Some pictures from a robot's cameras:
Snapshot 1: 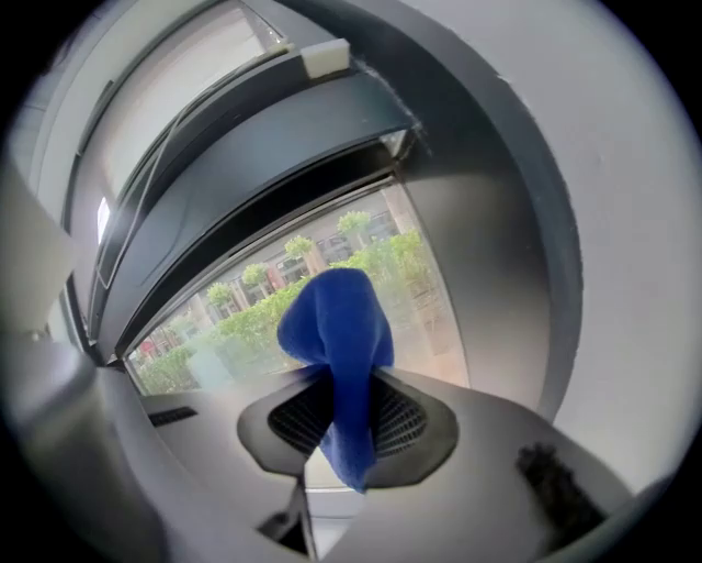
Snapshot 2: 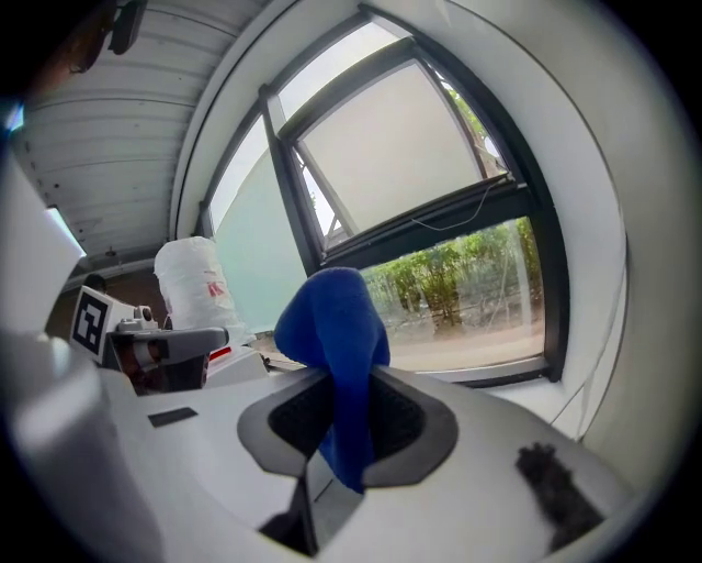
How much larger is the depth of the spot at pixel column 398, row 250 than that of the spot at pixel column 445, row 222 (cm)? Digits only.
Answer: 11.3
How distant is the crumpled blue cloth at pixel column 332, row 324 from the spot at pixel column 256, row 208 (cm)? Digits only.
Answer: 135.1
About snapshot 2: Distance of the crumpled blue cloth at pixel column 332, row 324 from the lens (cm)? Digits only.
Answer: 9.6
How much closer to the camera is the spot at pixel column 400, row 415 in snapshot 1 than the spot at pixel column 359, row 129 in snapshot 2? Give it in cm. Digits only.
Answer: 61.2
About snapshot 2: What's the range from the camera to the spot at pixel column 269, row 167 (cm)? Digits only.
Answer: 92.0
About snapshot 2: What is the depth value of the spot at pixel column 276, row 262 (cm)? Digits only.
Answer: 109.0
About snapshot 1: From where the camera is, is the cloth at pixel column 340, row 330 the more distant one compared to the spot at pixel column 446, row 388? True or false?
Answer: true
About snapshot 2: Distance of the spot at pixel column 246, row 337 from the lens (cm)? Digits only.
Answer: 59.9
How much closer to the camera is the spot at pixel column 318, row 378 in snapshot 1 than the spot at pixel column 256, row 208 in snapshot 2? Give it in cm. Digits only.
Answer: 100.7
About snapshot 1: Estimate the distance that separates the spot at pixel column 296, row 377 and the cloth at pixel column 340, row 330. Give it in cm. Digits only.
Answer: 3.5
